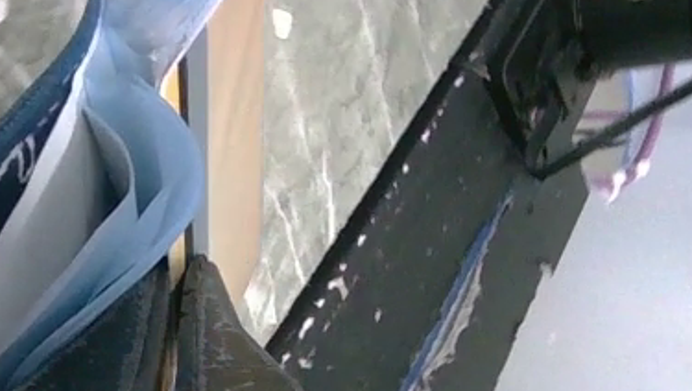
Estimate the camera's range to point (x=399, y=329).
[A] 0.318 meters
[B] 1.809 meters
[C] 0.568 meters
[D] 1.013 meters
[A]
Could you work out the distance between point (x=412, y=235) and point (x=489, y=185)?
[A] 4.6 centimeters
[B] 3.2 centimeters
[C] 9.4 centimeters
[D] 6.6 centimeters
[D]
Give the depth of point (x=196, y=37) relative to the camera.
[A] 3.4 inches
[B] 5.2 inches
[B]
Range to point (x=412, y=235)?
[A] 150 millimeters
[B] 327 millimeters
[B]
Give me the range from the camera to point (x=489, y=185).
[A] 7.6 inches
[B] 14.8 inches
[B]
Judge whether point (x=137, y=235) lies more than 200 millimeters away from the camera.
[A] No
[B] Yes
[A]
